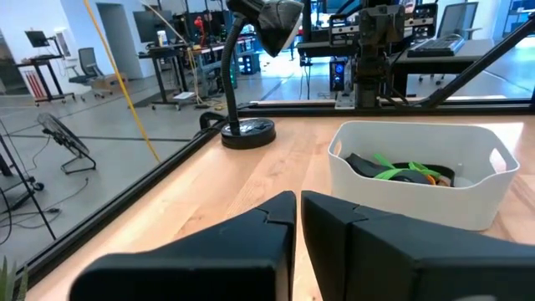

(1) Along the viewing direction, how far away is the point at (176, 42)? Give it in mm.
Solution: 4054 millimetres
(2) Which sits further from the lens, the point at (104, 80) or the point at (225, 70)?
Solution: the point at (104, 80)
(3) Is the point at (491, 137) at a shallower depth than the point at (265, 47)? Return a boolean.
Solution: true
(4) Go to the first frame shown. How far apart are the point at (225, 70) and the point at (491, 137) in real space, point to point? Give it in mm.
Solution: 486 millimetres
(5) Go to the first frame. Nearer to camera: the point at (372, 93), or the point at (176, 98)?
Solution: the point at (372, 93)
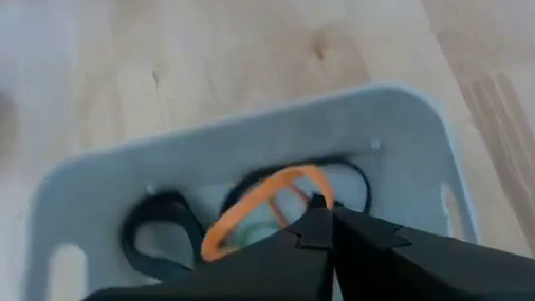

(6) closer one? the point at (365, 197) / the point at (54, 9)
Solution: the point at (365, 197)
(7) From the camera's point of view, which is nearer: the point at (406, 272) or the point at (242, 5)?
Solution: the point at (406, 272)
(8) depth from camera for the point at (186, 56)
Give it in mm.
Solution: 277 millimetres
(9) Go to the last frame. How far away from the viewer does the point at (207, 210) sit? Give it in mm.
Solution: 219 millimetres
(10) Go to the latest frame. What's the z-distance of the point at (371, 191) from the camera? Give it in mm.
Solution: 197 millimetres
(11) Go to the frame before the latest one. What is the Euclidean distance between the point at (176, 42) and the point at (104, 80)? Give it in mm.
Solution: 2249 millimetres
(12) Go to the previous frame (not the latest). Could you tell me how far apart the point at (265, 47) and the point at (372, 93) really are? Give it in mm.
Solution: 291 millimetres
